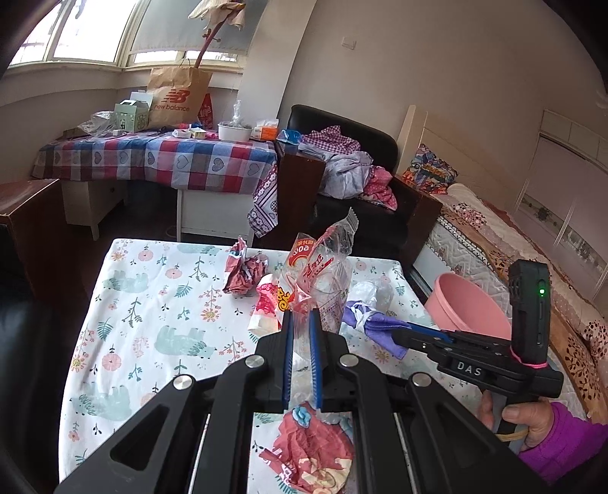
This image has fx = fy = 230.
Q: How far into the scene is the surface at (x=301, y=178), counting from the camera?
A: 0.909 m
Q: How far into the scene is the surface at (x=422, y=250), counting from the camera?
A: 1.283 m
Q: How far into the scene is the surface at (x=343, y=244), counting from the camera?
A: 0.155 m
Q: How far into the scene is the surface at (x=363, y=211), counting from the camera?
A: 1.105 m
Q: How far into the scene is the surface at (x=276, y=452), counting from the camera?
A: 0.132 m
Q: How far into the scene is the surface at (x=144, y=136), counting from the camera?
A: 0.747 m
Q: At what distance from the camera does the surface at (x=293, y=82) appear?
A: 1.217 m
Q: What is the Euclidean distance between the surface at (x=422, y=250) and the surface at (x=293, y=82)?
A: 1.360 m
